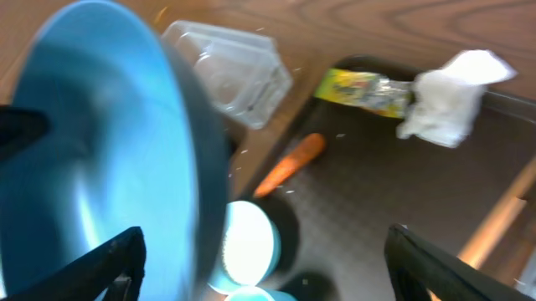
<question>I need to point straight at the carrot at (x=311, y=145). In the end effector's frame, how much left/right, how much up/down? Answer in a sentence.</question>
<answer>It's 64 millimetres right and 86 millimetres down in the gripper's frame.</answer>
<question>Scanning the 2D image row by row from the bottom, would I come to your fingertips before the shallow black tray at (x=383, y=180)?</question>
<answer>Yes.</answer>
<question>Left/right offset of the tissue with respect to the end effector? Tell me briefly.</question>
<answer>It comes to 222 millimetres right.</answer>
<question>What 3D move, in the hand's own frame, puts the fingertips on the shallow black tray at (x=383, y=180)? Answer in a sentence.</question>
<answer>The gripper should go 149 millimetres right, 108 millimetres down and 227 millimetres forward.</answer>
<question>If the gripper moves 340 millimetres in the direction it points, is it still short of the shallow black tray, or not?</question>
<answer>No.</answer>
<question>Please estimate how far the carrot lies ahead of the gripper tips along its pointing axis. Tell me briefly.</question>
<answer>I'd say 283 millimetres.</answer>
